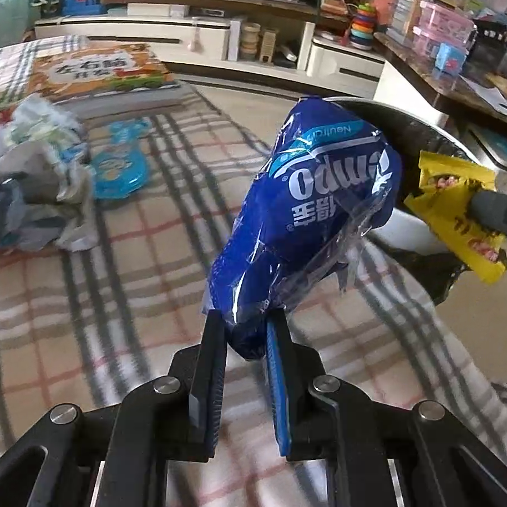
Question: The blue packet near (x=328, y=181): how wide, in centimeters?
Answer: Around 4.3cm across.

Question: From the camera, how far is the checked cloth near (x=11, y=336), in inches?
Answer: That's 5.6in.

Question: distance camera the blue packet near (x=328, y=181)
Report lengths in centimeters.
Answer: It's roughly 11.8cm from the lens.

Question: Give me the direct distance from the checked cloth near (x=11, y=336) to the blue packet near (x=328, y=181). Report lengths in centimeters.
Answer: I get 17.0cm.

